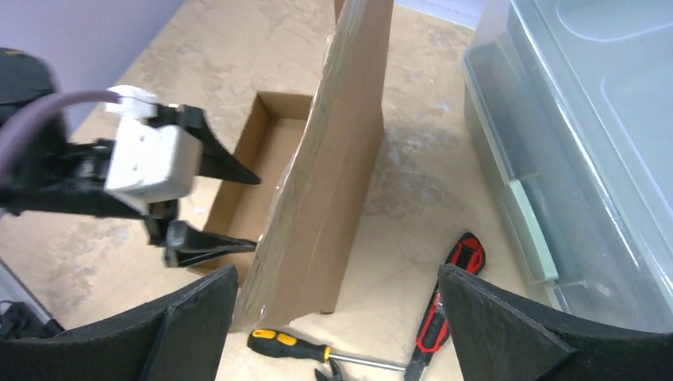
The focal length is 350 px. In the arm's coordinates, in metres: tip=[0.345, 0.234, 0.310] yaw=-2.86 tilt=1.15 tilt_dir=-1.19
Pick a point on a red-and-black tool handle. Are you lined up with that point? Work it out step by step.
Red-and-black tool handle: at (466, 255)
Where the gripper would land if lowered straight down: (388, 293)
Error right in the picture ≈ 0.093 m
Error up in the picture ≈ 0.041 m
Picture right, in the arm's axes = (cos(yaw), sin(yaw)) = (cos(-2.86), sin(-2.86)) = (-0.961, -0.278)
Picture up, in the arm's axes = (-sin(yaw), cos(yaw)) = (0.278, -0.961)
Move = error right * picture right + error up * picture up = 0.093 * (-0.961, -0.278) + 0.041 * (0.278, -0.961) = (-0.078, -0.065) m
Goal = tip + move = (0.345, 0.234) + (-0.078, -0.065) = (0.267, 0.169) m
Distance to move = sqrt((-0.078)^2 + (-0.065)^2) = 0.102 m
Lined up (within 0.02 m)? 0.102 >= 0.02, so no
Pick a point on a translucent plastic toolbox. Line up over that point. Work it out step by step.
Translucent plastic toolbox: at (568, 59)
Where the gripper would land if lowered straight down: (388, 293)
Error right in the picture ≈ 0.151 m
Error up in the picture ≈ 0.150 m
Picture right, in the arm's axes = (cos(yaw), sin(yaw)) = (cos(-2.86), sin(-2.86)) = (-0.961, -0.278)
Picture up, in the arm's axes = (-sin(yaw), cos(yaw)) = (0.278, -0.961)
Move = error right * picture right + error up * picture up = 0.151 * (-0.961, -0.278) + 0.150 * (0.278, -0.961) = (-0.103, -0.186) m
Goal = tip + move = (0.345, 0.234) + (-0.103, -0.186) = (0.242, 0.048) m
Distance to move = sqrt((-0.103)^2 + (-0.186)^2) = 0.213 m
Already lined up (within 0.02 m)? 0.213 >= 0.02, so no
